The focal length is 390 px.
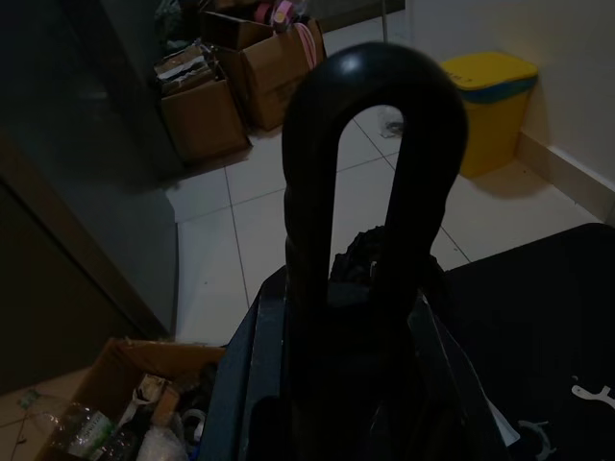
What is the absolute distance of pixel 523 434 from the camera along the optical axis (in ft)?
1.820

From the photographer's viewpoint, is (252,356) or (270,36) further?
(270,36)

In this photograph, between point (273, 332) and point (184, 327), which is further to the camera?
point (184, 327)

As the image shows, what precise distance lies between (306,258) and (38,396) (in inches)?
25.90

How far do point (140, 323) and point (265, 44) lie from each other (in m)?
0.968

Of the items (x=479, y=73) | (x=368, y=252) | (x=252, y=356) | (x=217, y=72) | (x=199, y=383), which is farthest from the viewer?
(x=217, y=72)

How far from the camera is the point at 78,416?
1.785 feet

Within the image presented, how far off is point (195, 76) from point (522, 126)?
95.7cm

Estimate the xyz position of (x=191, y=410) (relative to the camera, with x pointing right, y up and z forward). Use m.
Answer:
(-0.189, -0.290, 0.612)

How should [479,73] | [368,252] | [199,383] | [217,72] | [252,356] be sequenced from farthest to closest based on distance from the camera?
[217,72] → [479,73] → [368,252] → [199,383] → [252,356]

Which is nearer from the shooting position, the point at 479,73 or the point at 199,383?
the point at 199,383

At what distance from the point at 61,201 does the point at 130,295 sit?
21.8 centimetres

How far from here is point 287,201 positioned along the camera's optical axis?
64 millimetres

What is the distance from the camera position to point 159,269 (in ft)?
2.816

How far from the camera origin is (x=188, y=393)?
62.7cm

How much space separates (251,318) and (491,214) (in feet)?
3.114

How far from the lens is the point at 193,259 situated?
100.0 centimetres

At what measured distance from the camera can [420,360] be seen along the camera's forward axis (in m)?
0.068

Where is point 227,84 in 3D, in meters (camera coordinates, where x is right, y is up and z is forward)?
(-0.259, 0.468, 1.211)

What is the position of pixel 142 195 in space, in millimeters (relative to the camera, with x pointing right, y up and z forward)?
(-395, 85, 906)

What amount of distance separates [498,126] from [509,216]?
22.7 centimetres

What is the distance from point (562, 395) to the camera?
0.583 metres

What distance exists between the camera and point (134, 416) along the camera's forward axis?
62.4 cm
